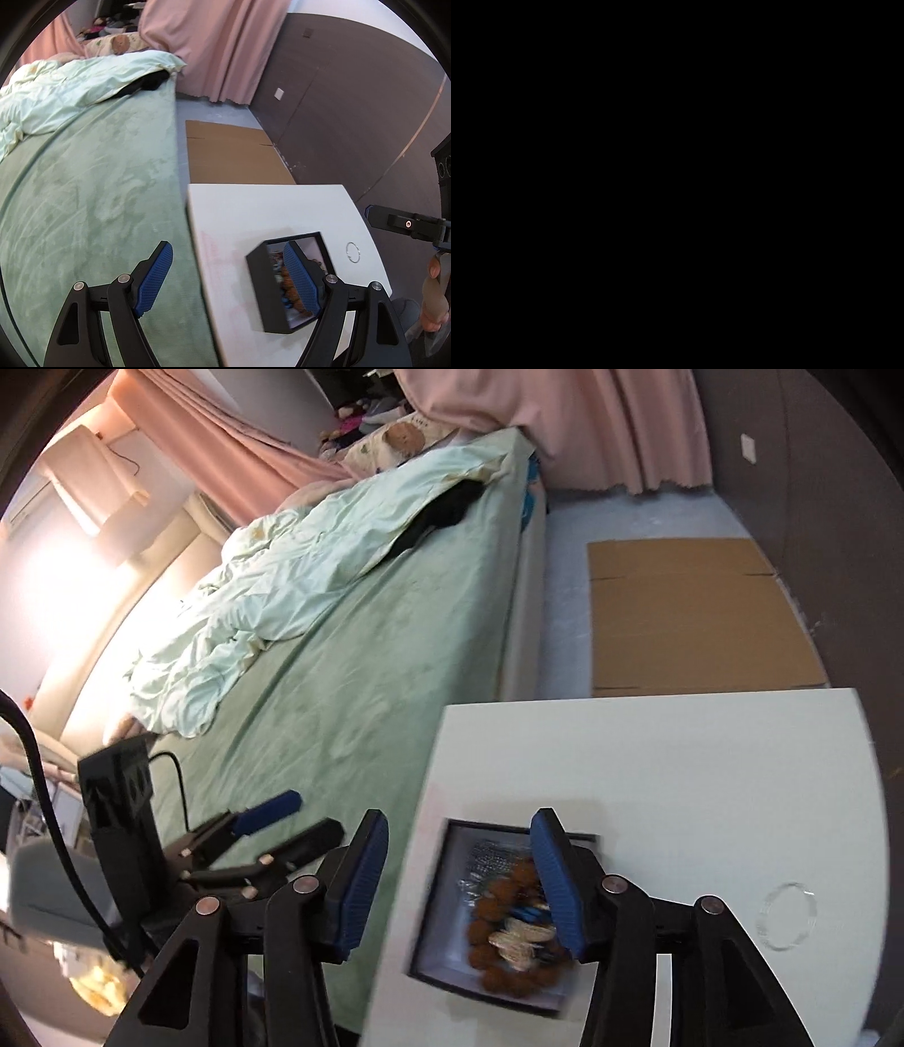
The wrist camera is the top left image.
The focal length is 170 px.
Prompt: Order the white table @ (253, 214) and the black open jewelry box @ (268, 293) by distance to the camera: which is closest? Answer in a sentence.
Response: The black open jewelry box is closer.

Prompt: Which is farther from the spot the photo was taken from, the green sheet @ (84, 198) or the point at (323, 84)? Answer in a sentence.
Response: It would be the point at (323, 84).

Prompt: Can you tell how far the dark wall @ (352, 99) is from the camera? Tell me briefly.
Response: About 61.2 cm.

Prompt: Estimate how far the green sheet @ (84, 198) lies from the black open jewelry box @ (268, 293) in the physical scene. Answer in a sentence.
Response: It's about 29.5 cm.

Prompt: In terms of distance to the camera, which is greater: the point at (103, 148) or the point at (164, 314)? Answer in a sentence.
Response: It would be the point at (103, 148).

